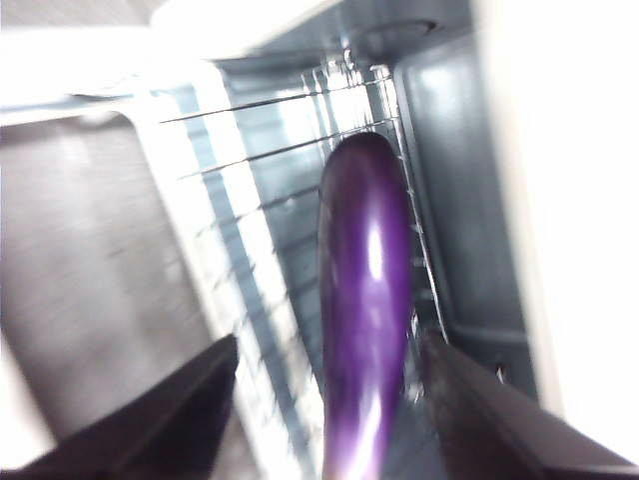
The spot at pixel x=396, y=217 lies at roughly 19.0 centimetres from the camera.
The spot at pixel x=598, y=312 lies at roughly 14.8 centimetres from the camera.
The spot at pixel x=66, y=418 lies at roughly 22.0 centimetres from the camera.
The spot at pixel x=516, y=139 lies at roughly 13.6 centimetres from the camera.
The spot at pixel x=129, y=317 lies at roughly 24.2 centimetres from the camera.
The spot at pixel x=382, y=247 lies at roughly 18.8 centimetres from the camera.
